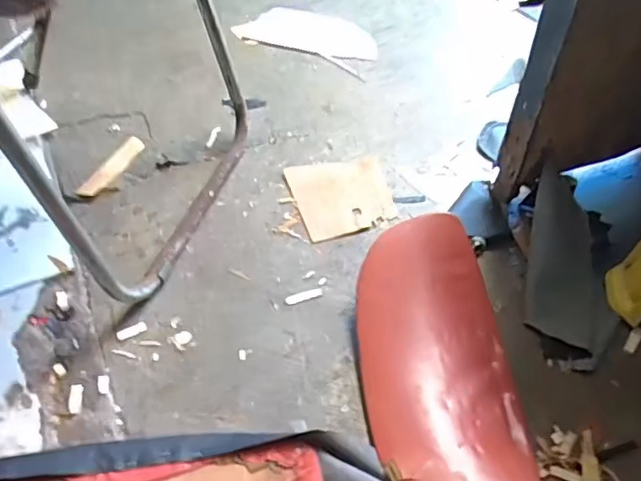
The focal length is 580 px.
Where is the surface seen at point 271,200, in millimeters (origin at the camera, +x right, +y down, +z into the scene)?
(-76, -62, 895)

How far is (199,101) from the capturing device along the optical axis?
1089 mm

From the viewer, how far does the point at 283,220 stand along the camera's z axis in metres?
0.867

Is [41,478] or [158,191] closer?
[41,478]

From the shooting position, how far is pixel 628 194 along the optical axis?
887mm

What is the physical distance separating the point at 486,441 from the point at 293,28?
0.959 meters

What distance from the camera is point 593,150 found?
32.32 inches

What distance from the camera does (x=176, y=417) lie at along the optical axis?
0.673 m

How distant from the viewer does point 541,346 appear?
713mm

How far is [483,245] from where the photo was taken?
0.811 metres

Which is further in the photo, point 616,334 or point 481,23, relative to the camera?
point 481,23

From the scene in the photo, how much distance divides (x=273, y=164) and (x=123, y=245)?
10.58 inches

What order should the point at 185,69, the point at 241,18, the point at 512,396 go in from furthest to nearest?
the point at 241,18
the point at 185,69
the point at 512,396

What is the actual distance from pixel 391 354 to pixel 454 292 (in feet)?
0.362

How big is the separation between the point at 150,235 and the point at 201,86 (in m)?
0.377

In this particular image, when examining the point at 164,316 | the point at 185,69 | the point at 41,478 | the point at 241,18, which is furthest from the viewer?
the point at 241,18

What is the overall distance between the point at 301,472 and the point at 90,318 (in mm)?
359

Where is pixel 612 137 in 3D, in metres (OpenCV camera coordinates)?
(0.423, -0.149, 0.827)

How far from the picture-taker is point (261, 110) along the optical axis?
1.026m

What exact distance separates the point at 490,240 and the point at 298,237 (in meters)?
0.277

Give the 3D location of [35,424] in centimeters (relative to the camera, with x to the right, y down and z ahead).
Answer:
(-32.4, 21.0, 66.0)

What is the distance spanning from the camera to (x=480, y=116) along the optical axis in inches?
39.45

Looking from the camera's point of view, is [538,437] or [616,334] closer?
[538,437]
